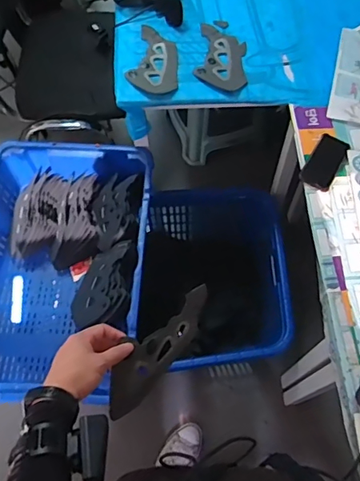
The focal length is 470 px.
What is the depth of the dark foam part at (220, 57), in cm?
119.2
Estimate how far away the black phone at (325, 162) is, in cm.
106.0
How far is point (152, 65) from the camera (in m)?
1.158
